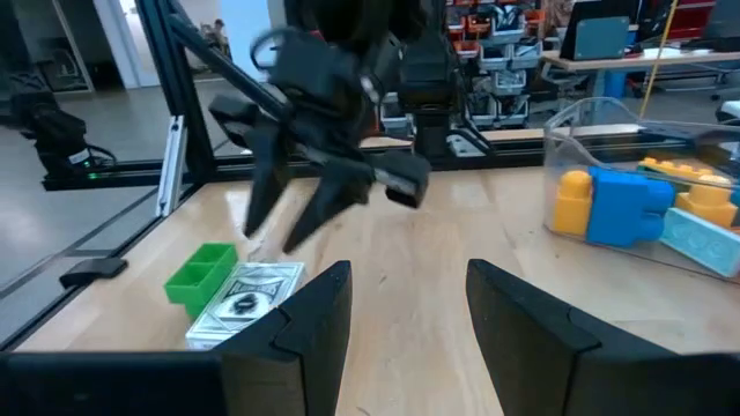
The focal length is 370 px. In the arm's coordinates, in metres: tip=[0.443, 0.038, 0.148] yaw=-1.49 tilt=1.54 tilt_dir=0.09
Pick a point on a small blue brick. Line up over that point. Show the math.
Small blue brick: pixel (695, 237)
Spot straight below the gripper: below the image
Gap right in the image ≈ 0.254 m
Gap up in the image ≈ 0.188 m
Image right, in the arm's axes = (cos(yaw), sin(yaw)) = (cos(-1.49), sin(-1.49)) = (0.081, -0.997)
Image up, in the arm's axes = (-sin(yaw), cos(yaw)) = (0.997, 0.081)
Move = gap right × image right + gap up × image up = 0.254 × (0.081, -0.997) + 0.188 × (0.997, 0.081) = (0.208, -0.238) m
New position = tip + move = (0.443, 0.038) + (0.208, -0.238) = (0.651, -0.200) m
Length of the move = √(0.208² + (-0.238)²) = 0.316 m
Lined up before the move (within 0.02 m)? 0.316 ≥ 0.02, so no
